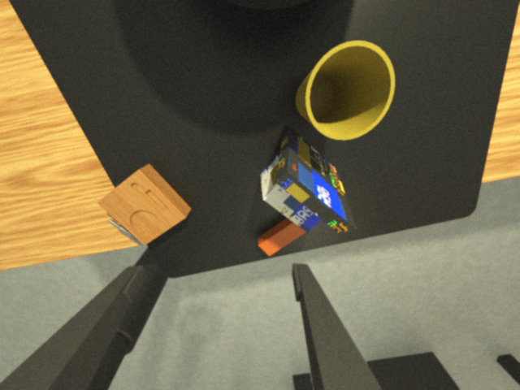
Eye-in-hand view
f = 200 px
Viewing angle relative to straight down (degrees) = 23
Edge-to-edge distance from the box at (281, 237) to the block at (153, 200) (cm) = 10.6
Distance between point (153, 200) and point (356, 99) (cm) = 25.1
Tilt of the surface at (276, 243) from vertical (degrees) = 90
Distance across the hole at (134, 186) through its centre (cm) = 0.9
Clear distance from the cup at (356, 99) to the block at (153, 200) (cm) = 18.5
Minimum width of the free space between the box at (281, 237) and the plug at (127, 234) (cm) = 16.8
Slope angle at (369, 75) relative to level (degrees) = 84
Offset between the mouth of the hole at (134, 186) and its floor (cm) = 0.3
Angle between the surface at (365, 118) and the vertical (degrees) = 6
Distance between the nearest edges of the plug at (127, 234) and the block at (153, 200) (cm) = 1.6
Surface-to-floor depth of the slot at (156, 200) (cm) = 0.4
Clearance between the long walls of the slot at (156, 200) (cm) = 0.9
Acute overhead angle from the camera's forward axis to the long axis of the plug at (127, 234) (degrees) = 39
